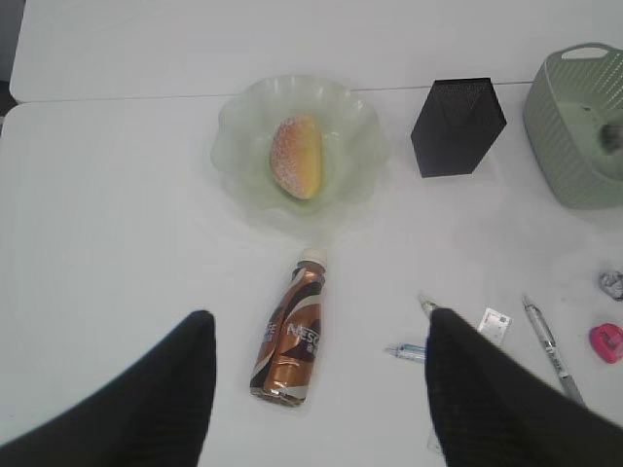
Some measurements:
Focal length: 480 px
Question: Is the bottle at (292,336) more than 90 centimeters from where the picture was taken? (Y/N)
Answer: N

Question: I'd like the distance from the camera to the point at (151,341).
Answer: 52.3 centimeters

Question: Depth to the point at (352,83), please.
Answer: 71.1 centimeters

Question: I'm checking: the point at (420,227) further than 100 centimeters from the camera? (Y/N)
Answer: N

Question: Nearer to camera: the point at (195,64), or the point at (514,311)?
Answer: The point at (514,311)

